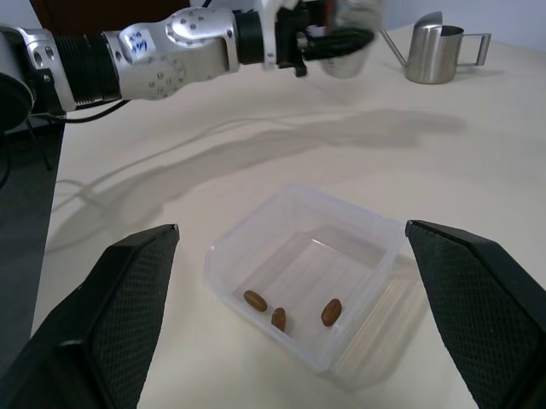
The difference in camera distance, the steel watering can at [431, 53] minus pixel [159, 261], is 43 cm.
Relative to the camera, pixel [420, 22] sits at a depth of 53 cm.
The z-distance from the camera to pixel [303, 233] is 31 cm.
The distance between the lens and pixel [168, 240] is 10 cm.
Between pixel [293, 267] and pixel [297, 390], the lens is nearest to pixel [297, 390].
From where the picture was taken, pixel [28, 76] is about 26 cm away.
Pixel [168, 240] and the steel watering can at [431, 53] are 56 cm apart.
